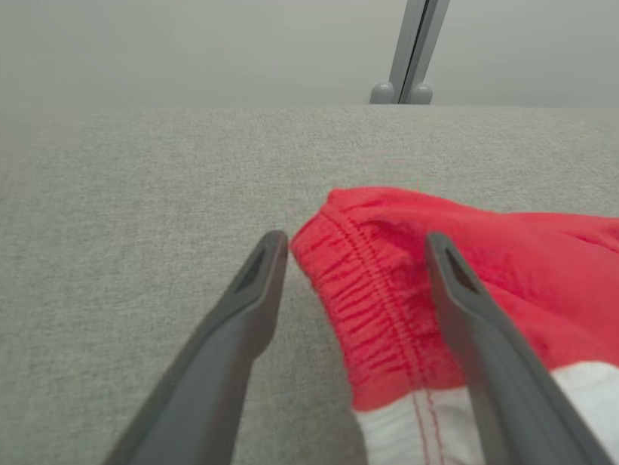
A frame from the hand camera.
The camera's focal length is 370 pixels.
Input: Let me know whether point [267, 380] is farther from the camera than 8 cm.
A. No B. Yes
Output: B.
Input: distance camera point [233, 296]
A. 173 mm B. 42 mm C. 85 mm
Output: C.
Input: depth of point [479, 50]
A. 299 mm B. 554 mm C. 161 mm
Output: B.
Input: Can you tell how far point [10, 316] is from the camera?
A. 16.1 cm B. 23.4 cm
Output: A.
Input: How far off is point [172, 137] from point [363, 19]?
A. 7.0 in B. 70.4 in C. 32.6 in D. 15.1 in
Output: D.
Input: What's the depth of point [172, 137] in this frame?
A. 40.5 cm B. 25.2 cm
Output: B.
